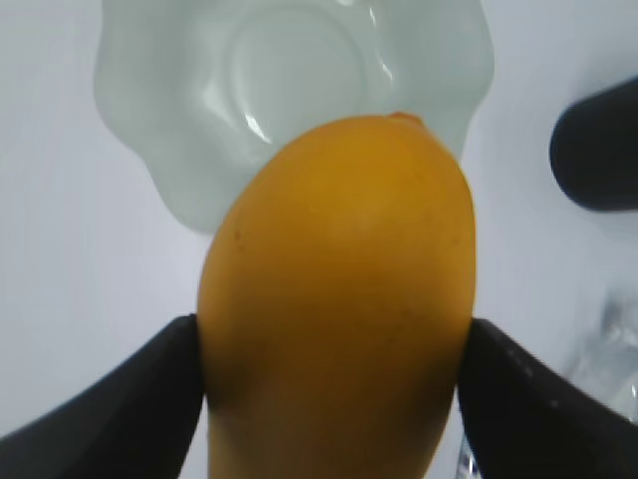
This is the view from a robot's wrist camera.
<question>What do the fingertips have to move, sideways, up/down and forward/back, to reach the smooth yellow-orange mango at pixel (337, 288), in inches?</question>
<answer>right by 0.0in, up by 1.2in and back by 0.6in</answer>
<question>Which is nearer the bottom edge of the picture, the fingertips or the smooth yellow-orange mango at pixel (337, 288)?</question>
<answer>the fingertips</answer>
